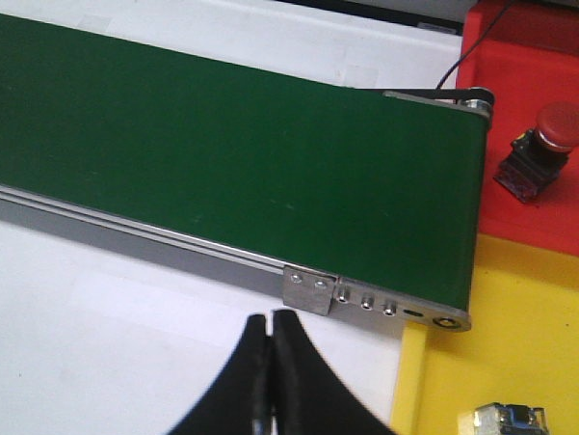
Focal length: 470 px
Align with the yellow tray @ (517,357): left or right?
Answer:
right
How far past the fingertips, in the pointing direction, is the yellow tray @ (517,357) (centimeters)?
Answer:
17.0 cm
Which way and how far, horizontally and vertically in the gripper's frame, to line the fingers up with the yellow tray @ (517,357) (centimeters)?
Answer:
right 16.8 cm; down 13.0 cm
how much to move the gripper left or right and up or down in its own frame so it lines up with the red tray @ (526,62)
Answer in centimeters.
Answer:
right 24.2 cm; up 5.4 cm
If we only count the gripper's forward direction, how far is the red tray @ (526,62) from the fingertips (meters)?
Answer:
0.370 m
